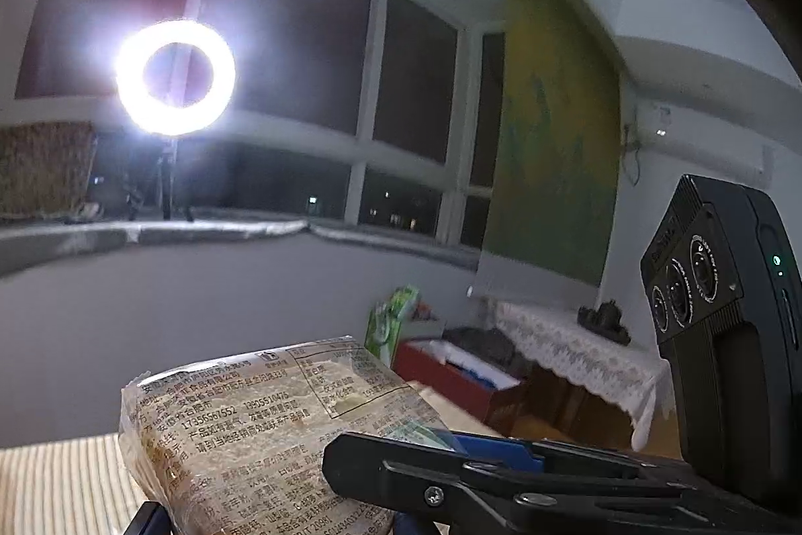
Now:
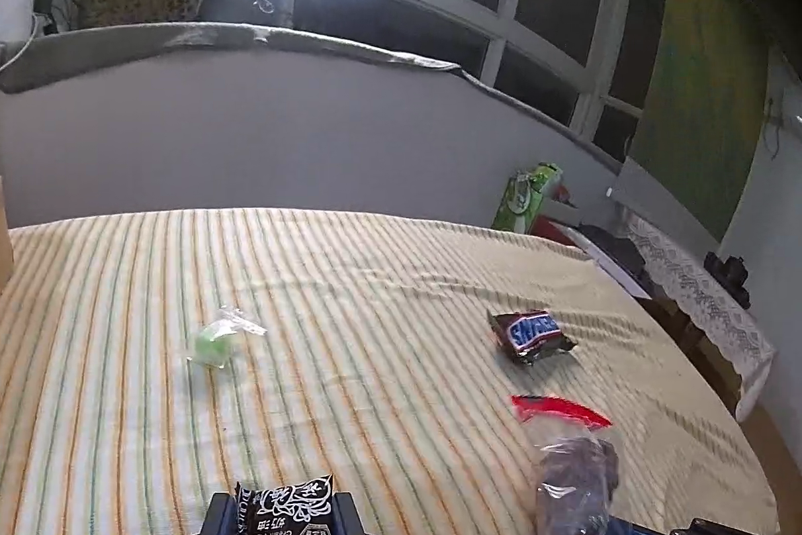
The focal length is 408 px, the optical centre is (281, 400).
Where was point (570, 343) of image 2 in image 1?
hidden
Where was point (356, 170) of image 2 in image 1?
[229, 341]
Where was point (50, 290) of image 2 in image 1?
[2, 516]
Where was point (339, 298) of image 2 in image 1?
hidden
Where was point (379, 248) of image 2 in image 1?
hidden
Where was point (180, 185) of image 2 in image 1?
[82, 377]
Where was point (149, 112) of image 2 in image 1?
[49, 314]
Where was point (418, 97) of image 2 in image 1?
[274, 262]
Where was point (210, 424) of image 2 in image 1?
out of view
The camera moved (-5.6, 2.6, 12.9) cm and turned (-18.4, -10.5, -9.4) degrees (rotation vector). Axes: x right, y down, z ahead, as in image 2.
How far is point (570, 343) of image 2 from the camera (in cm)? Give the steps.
Match in image 1: hidden, so can't triangulate
Depth ≈ 22.0 cm
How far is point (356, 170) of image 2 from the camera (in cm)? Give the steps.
Match in image 1: (229, 341)
Lens distortion: too large to triangulate
Depth ≈ 67.7 cm
